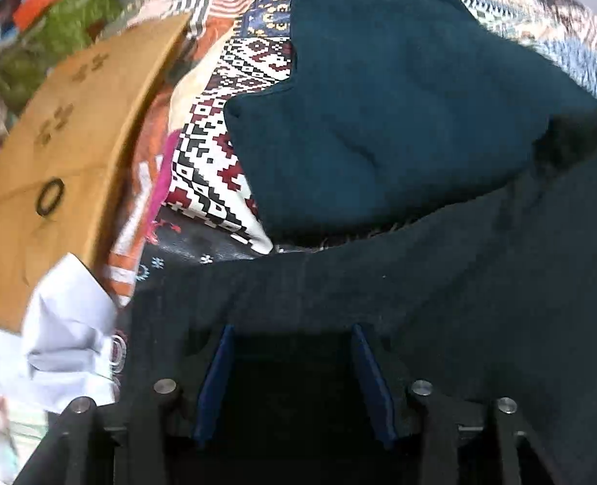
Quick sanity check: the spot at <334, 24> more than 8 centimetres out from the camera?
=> yes
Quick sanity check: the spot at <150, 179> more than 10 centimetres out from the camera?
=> yes
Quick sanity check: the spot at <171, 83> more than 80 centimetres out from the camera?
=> no
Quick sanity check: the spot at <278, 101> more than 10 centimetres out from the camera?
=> yes
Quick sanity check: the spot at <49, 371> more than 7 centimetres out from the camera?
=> yes
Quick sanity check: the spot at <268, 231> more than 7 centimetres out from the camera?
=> yes
